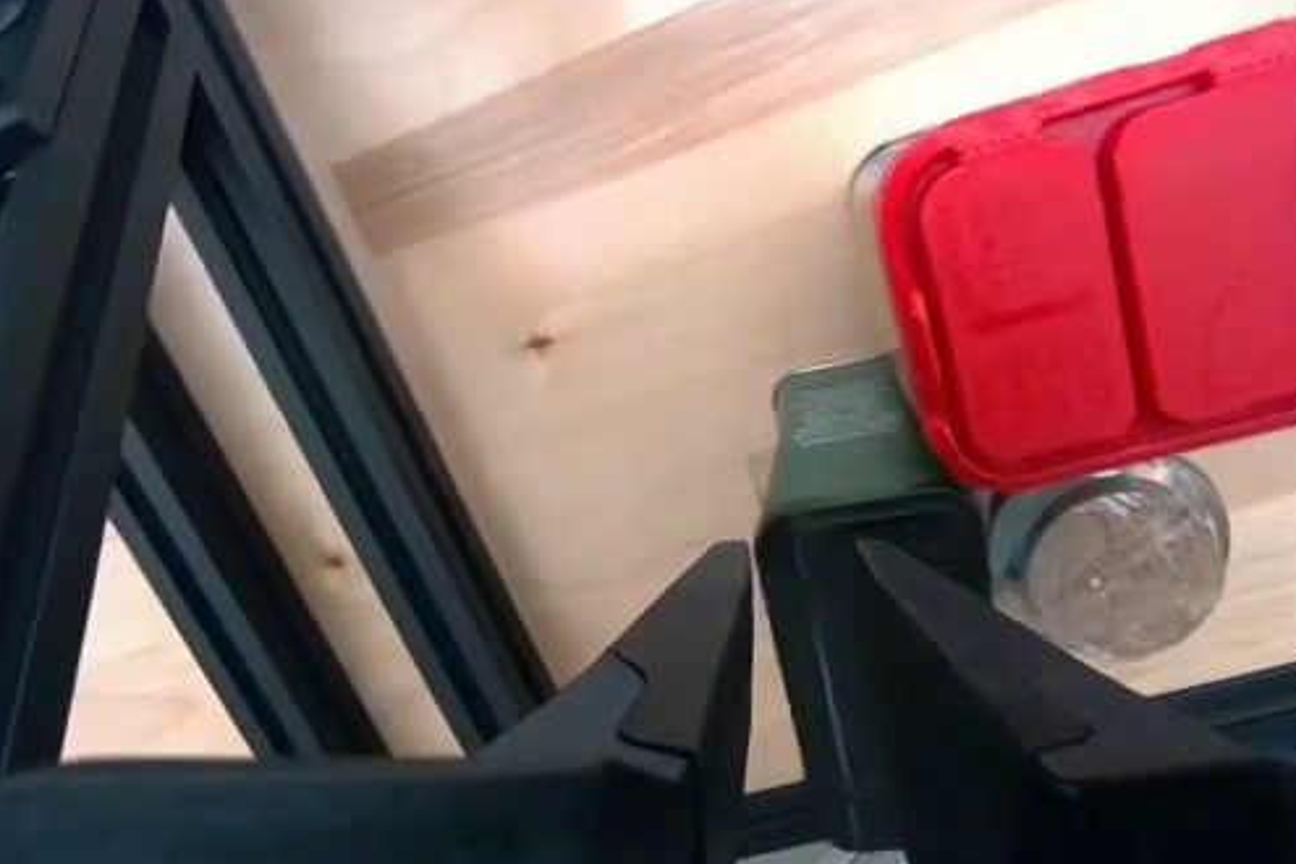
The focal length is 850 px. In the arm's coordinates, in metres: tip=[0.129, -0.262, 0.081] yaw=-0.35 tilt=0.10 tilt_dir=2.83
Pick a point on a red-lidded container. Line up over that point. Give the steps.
Red-lidded container: pixel (1179, 213)
Spot straight below the gripper: (800, 381)
Gap right in the picture ~ 0.044 m
Gap up in the picture ~ 0.045 m
Picture right, in the arm's axes = (cos(yaw), sin(yaw)) = (cos(-0.35), sin(-0.35)) = (0.939, -0.343)
Picture up, in the arm's axes = (-sin(yaw), cos(yaw)) = (0.343, 0.939)
Move = gap right * picture right + gap up * picture up = 0.044 * (0.939, -0.343) + 0.045 * (0.343, 0.939) = (0.057, 0.027) m
Target = tip + move = (0.129, -0.262) + (0.057, 0.027) = (0.186, -0.235) m
Length of the move = sqrt(0.057**2 + 0.027**2) = 0.063 m
Lined up before moving (within 0.02 m)? 0.063 >= 0.02, so no
